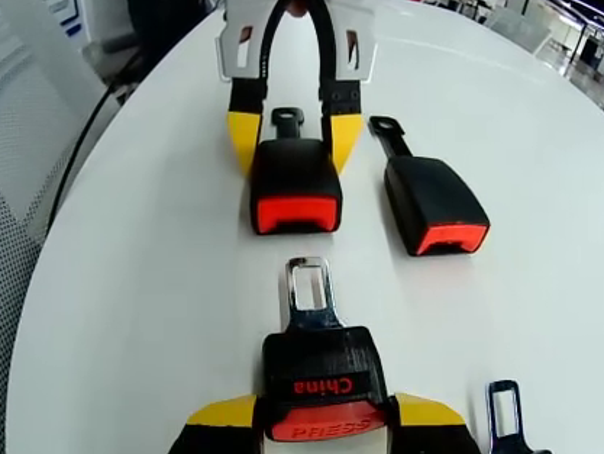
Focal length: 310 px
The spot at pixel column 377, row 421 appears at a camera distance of 101 mm.
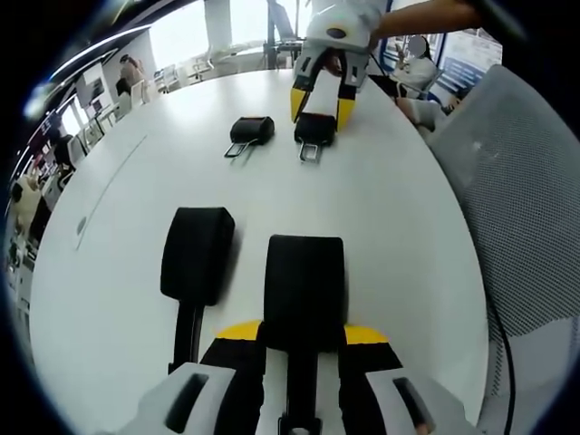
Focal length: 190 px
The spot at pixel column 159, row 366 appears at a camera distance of 96 mm.
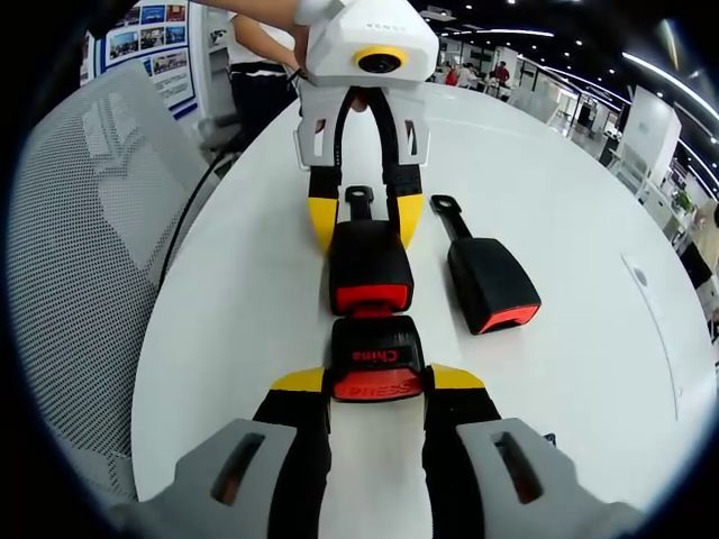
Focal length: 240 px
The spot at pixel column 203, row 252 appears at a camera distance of 191 mm.
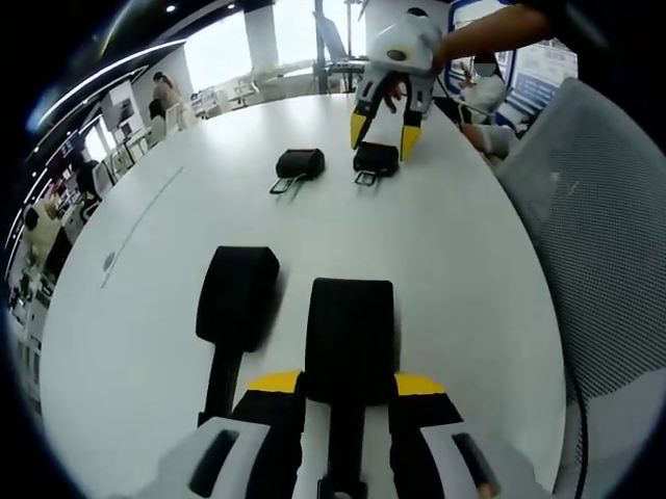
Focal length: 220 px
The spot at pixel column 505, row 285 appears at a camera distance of 156 mm.
